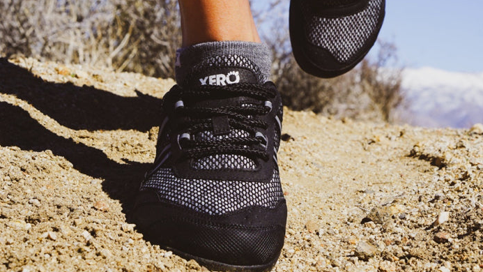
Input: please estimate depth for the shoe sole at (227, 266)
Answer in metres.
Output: 0.560 m
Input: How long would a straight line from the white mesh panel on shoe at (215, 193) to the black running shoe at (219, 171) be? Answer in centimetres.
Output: 1.9 cm
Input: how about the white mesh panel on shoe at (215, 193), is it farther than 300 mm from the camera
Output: yes
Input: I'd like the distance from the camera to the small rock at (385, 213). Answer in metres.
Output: 0.657 m
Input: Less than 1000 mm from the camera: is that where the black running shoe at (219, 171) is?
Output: yes
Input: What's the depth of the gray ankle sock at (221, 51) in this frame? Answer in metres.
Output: 0.614 m
